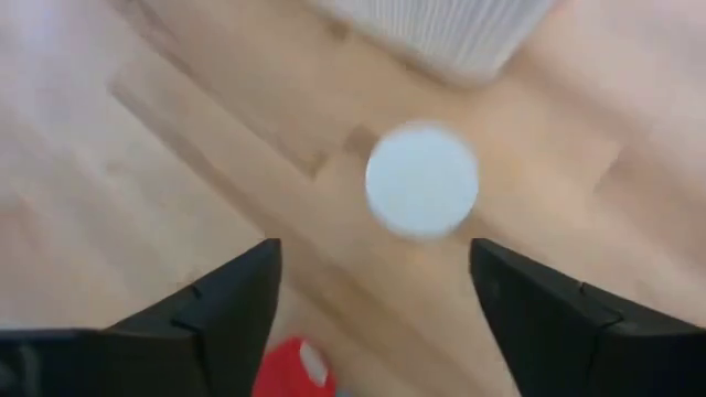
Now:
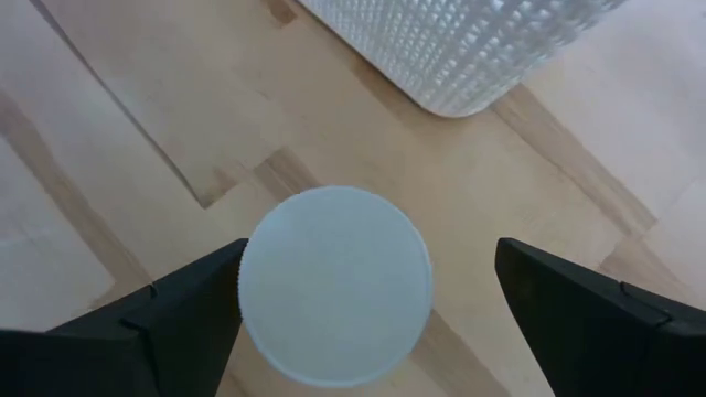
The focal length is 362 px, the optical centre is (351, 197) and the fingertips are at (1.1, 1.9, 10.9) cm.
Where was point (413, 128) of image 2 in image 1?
[448, 99]
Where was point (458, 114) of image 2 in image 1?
[484, 75]
